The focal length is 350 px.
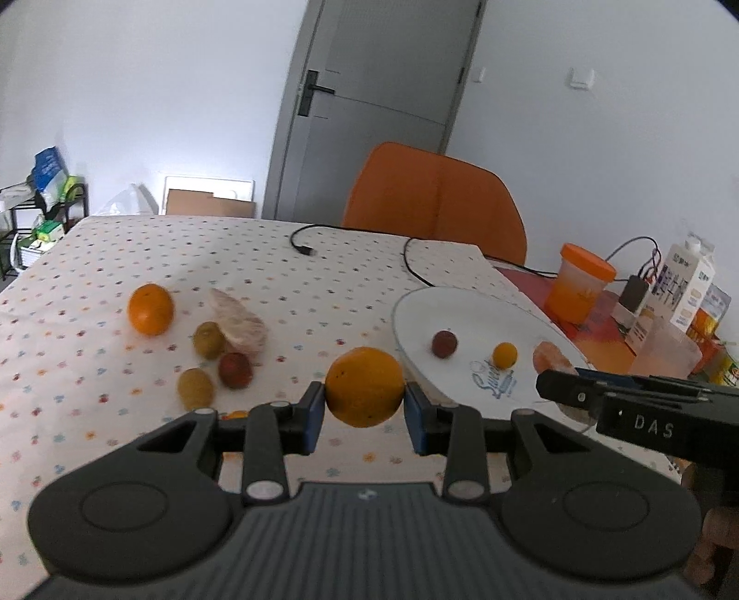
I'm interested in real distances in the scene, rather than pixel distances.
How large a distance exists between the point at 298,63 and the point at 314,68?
83 mm

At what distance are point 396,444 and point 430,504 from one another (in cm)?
17.1

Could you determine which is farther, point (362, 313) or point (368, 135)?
point (368, 135)

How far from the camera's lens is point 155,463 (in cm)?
6.0

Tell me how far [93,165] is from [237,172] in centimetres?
82.5

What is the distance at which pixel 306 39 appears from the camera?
1.221m

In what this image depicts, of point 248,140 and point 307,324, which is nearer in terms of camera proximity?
point 307,324

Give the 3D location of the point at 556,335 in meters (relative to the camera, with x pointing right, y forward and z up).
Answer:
(0.207, 0.338, -0.029)

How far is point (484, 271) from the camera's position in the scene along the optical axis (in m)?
0.558

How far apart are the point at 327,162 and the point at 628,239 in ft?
4.468

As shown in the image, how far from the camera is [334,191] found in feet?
5.508

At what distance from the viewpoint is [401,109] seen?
1528mm

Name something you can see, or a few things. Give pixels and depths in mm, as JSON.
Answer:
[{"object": "white ceramic plate", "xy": [481, 309], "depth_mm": 365}, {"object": "small red fruit", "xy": [445, 344], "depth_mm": 304}, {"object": "dotted tablecloth", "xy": [93, 258], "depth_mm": 311}, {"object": "round orange", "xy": [365, 387], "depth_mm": 139}]

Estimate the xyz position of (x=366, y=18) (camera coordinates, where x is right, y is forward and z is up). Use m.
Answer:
(-0.012, 1.221, 1.403)

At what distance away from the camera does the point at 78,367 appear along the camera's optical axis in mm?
187

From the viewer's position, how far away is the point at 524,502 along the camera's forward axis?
0.171 ft

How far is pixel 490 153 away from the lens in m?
1.360
